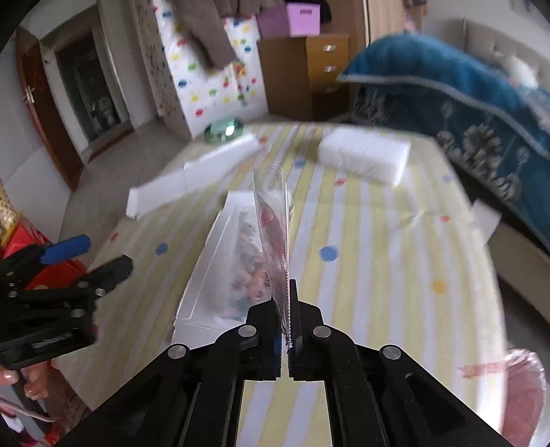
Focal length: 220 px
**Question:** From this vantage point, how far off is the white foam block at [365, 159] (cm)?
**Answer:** It's roughly 22.4 centimetres from the lens.

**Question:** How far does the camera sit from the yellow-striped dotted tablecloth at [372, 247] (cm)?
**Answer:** It's about 17.5 centimetres away.

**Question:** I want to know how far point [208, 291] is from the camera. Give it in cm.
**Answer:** The depth is 16.8 centimetres.

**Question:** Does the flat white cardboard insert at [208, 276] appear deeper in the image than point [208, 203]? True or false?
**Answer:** False.

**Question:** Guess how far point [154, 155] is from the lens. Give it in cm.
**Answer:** Somewhere near 146.9 centimetres.

